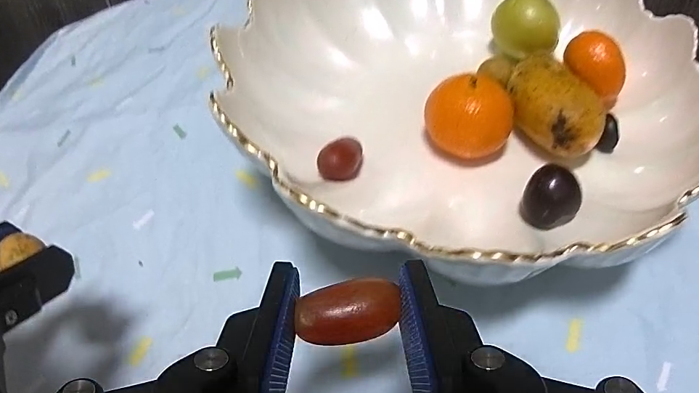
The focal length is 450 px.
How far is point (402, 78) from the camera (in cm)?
29.1
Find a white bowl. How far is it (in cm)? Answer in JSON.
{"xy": [346, 51], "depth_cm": 30.2}
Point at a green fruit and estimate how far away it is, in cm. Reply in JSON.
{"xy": [523, 25], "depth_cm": 26.2}
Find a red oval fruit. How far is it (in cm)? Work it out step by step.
Location: (354, 310)
Edges: (343, 281), (352, 343)
Size in pixels = sqrt((352 - 343)^2 + (343 - 281)^2) = 63 px
Physical size ≈ 1.6 cm
Distance from the camera = focal length * physical size / size in pixels = 450 * 1.6 / 63 = 11.4 cm
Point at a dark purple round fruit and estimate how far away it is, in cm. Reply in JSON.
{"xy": [552, 199], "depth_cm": 18.5}
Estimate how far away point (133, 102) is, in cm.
30.2
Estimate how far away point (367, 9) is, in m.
0.32
